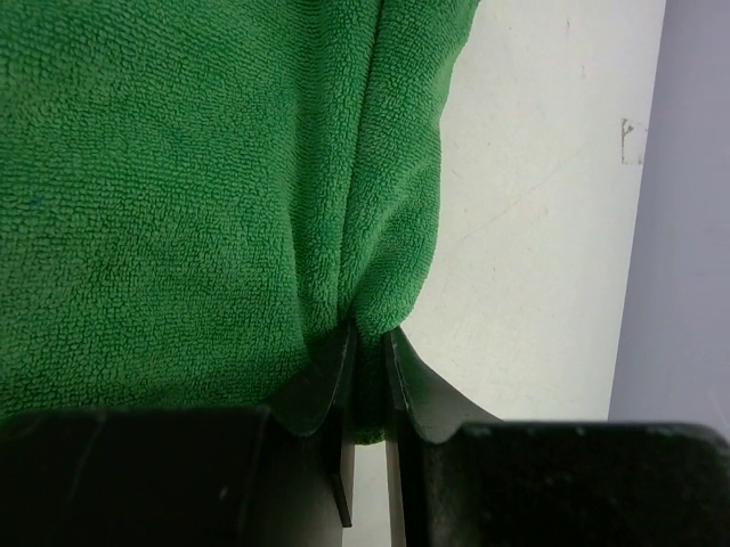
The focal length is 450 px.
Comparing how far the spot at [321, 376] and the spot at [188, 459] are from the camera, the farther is the spot at [321, 376].
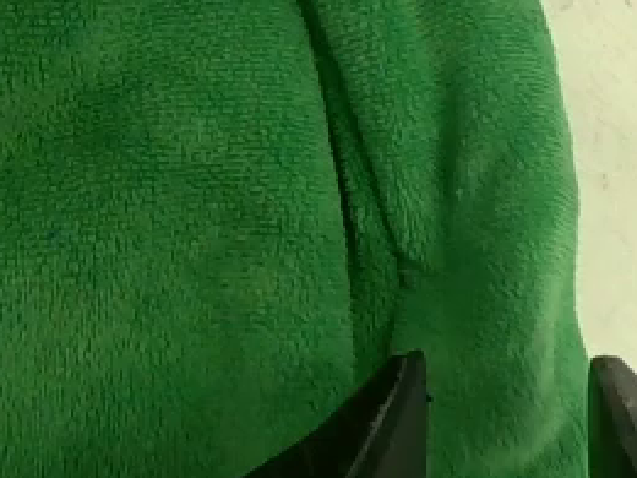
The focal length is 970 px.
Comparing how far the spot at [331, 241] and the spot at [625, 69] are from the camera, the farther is the spot at [625, 69].
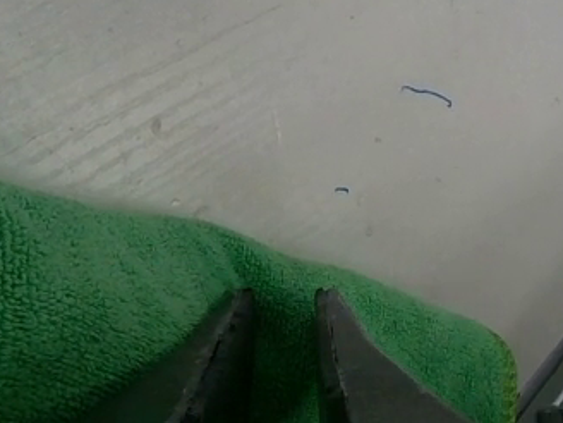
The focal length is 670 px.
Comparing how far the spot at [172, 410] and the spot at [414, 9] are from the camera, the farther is the spot at [414, 9].
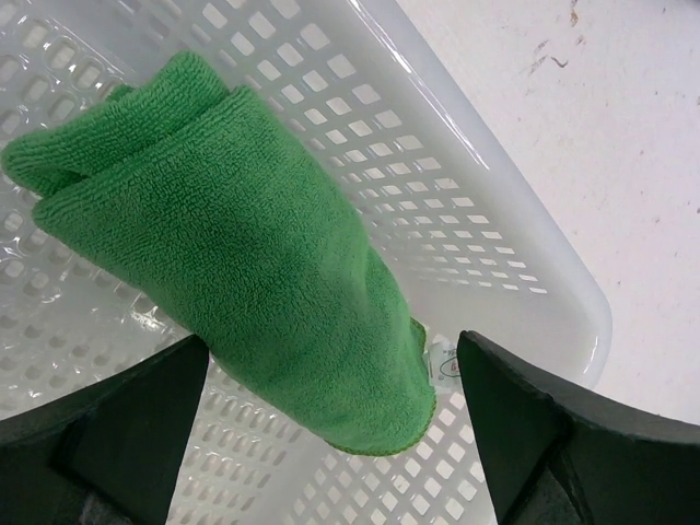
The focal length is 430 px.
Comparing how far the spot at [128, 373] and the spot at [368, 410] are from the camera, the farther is the spot at [368, 410].
